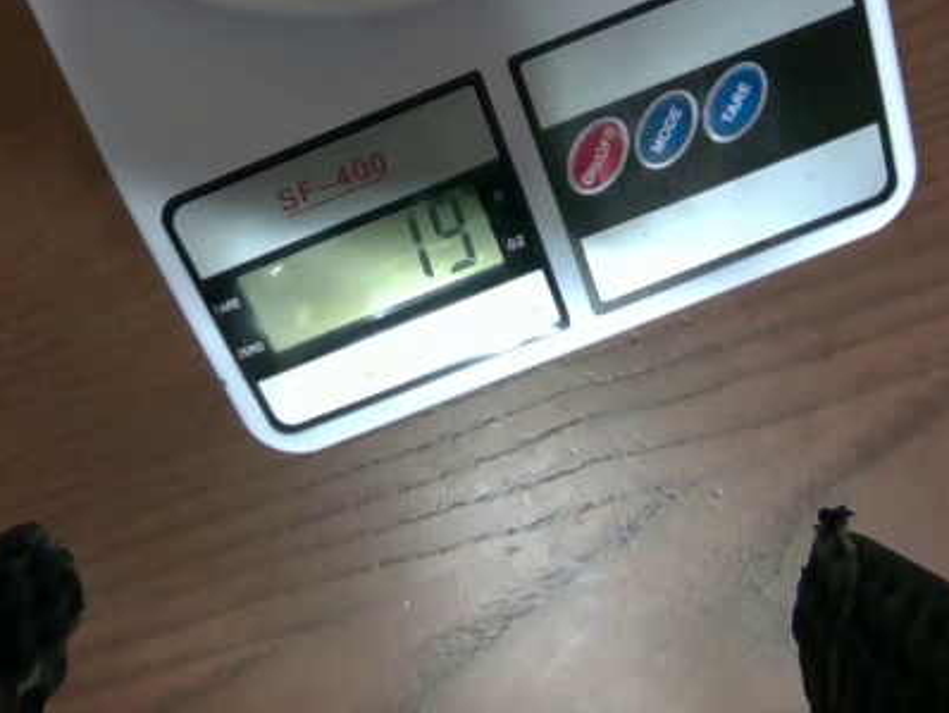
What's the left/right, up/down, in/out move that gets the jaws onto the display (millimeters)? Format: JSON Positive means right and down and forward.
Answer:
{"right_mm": -3, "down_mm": -14, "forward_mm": 75}
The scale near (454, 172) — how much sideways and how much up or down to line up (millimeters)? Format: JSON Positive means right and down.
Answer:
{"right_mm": 3, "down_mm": -29}
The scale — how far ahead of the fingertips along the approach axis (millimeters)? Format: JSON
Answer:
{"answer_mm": 77}
